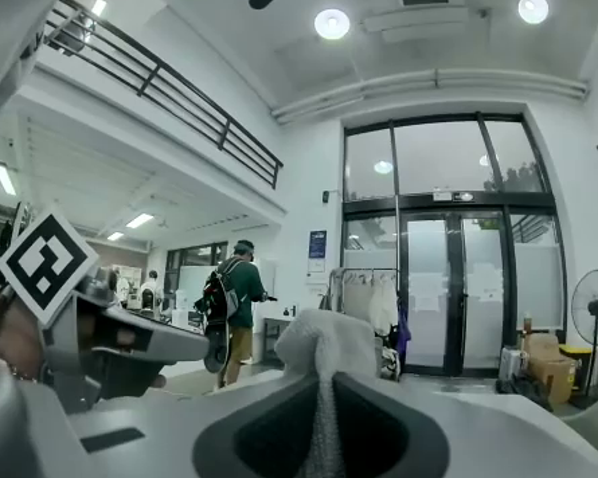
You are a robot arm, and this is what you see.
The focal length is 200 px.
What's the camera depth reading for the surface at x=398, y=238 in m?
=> Around 2.87 metres
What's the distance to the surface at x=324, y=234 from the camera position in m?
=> Around 3.23 metres
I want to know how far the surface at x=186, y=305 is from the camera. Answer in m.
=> Around 4.58 metres
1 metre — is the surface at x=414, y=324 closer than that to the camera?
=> Nope
